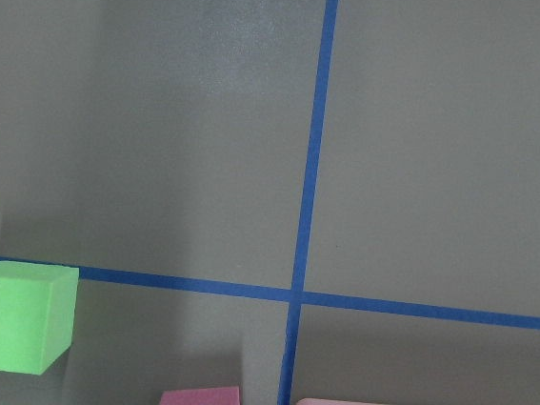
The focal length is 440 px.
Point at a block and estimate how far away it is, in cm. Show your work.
Location: (14, 307)
Edge pixels: (8, 370), (18, 262)
Apparent span = √((18 - 8)² + (370 - 262)²) = 108 px
Real span ≈ 7.7 cm
Depth = focal length × real span / apparent span = 440 × 7.7 / 108 = 31.4 cm
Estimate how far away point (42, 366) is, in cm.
28.6
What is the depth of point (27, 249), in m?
0.346
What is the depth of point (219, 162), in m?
0.356
